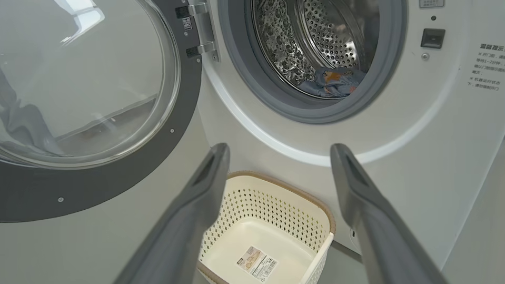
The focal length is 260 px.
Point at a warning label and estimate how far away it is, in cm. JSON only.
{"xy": [257, 263], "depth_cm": 53.8}
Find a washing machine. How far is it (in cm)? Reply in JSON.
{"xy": [133, 50], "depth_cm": 40.2}
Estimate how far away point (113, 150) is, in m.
0.414
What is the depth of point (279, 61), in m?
0.571
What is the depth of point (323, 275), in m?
0.512
